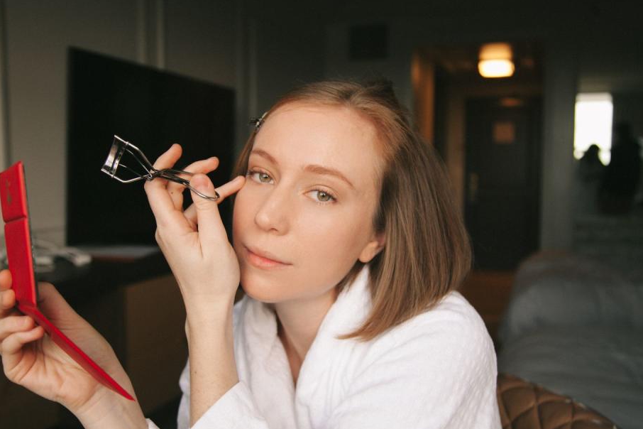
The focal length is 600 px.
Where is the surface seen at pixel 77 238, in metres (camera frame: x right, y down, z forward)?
(-1.01, 0.10, 2.50)

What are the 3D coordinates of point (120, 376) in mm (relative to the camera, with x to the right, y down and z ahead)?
(-267, 216, 805)

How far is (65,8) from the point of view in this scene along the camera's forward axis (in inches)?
102

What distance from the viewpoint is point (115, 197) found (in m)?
2.64

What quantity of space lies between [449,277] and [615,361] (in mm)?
1110

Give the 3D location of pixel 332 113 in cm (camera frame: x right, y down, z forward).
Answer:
(2, -15, 89)

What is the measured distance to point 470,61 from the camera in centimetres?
668

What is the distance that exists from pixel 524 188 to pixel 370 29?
2913mm

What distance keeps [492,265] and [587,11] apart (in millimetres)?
3086

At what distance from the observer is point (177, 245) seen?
697mm

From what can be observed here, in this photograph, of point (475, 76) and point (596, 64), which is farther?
point (475, 76)

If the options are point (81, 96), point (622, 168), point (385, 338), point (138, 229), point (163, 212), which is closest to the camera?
point (163, 212)

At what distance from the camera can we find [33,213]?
248 centimetres

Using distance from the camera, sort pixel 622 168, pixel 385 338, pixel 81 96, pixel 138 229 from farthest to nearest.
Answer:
pixel 622 168 > pixel 138 229 > pixel 81 96 > pixel 385 338

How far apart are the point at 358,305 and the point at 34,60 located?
205 centimetres

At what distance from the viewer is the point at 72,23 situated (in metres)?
2.63

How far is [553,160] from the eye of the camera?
5.26 m

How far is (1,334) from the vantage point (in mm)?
672

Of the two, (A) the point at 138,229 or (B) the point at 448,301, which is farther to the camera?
(A) the point at 138,229

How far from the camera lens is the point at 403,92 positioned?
565 cm

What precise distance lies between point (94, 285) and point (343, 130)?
1.52m

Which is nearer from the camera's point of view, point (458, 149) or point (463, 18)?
point (463, 18)

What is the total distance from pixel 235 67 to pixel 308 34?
148 cm
